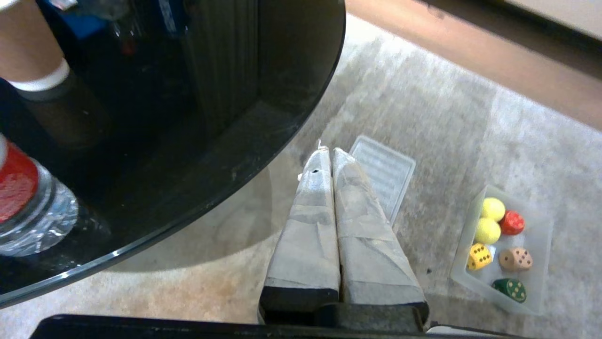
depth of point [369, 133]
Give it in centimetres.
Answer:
Looks like 92.9 cm.
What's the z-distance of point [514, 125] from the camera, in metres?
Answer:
Close to 1.027 m.
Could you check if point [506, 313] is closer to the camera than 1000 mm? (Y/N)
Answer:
Y
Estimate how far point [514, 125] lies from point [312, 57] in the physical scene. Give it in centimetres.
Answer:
The distance is about 93.7 cm.
